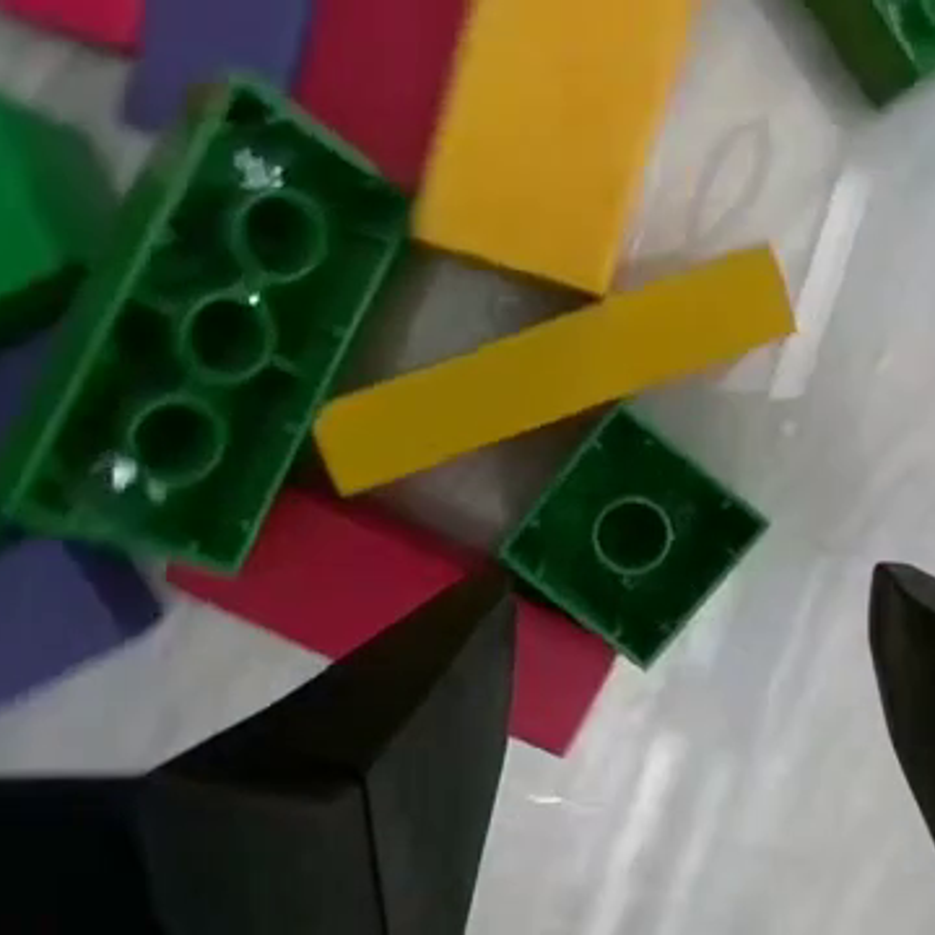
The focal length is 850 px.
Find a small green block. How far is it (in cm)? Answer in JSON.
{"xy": [629, 536], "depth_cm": 14.0}
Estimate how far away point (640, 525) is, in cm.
14.0
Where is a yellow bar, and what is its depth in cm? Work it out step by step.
Position in the image: (551, 370)
Edges: (320, 458), (785, 286)
Size in the image = √((785 - 320)² + (458 - 286)²) = 496 px
True size ≈ 7.6 cm
Depth = focal length × true size / size in the image = 850 × 7.6 / 496 = 13.0 cm
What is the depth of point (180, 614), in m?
0.158
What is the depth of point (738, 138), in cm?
15.2
